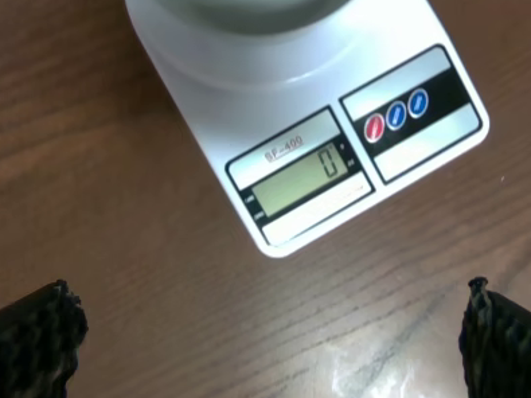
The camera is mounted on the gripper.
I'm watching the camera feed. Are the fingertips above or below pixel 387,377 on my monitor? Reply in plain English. The fingertips appear above pixel 387,377 in the image.
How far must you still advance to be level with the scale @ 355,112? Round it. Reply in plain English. Moving straight along its axis, the tool tip reaches the level of the scale @ 355,112 after 6 inches.
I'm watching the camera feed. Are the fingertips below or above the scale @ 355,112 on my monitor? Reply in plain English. In the shot, the fingertips are below the scale @ 355,112.
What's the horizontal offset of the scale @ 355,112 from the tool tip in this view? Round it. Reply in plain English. The lateral move that lines the hand up with the scale @ 355,112 is 2 inches right.
